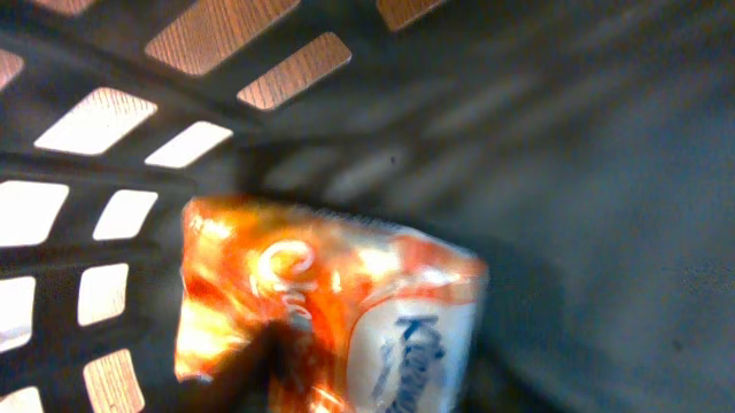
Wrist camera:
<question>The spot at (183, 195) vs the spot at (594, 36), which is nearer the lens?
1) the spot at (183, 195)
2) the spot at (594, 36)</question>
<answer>2) the spot at (594, 36)</answer>
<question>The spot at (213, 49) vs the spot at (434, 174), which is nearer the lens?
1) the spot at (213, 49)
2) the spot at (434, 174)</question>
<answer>1) the spot at (213, 49)</answer>
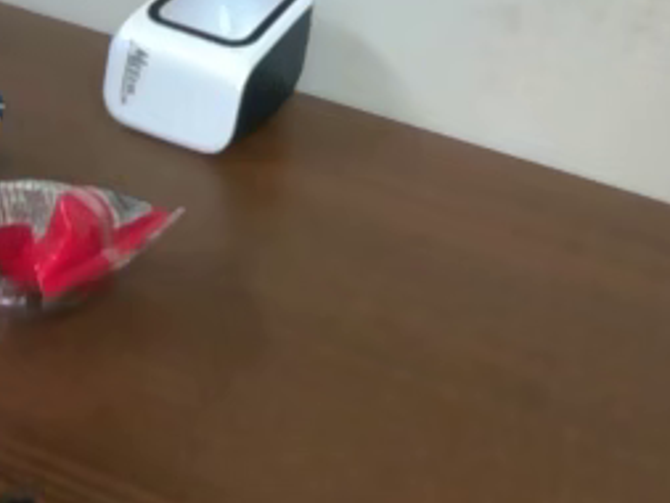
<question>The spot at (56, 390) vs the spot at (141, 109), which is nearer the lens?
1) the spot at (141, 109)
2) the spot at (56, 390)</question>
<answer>2) the spot at (56, 390)</answer>
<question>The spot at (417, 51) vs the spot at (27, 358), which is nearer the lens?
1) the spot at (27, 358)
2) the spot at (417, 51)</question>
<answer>1) the spot at (27, 358)</answer>
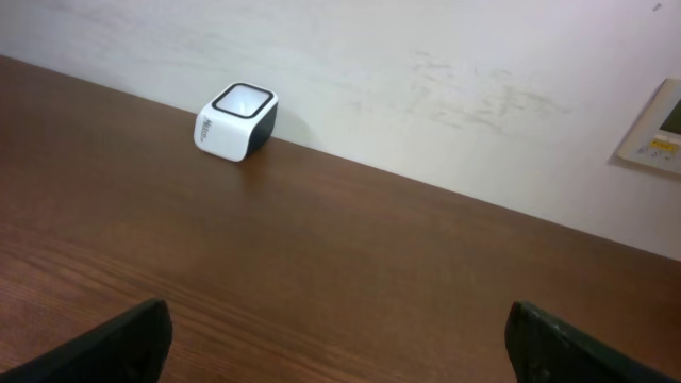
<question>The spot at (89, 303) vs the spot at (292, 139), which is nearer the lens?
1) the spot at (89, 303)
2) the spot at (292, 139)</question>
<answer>1) the spot at (89, 303)</answer>
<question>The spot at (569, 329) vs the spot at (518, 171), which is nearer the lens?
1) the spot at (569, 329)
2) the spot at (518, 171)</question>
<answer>1) the spot at (569, 329)</answer>
